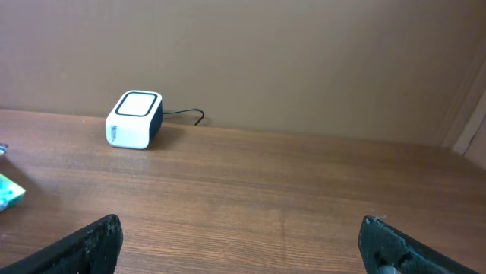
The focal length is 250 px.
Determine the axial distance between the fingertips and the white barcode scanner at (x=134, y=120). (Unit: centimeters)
38.2cm
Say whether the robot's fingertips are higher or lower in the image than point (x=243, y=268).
higher
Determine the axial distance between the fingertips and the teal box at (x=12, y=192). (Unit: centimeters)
19.6cm
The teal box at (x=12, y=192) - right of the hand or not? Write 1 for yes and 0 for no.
0
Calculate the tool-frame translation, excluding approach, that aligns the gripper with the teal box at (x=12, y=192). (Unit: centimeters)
31.2cm left and 13.7cm down
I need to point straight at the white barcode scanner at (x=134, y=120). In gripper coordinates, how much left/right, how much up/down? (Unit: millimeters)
214mm left and 103mm down
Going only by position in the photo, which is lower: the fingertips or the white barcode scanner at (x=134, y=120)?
the fingertips
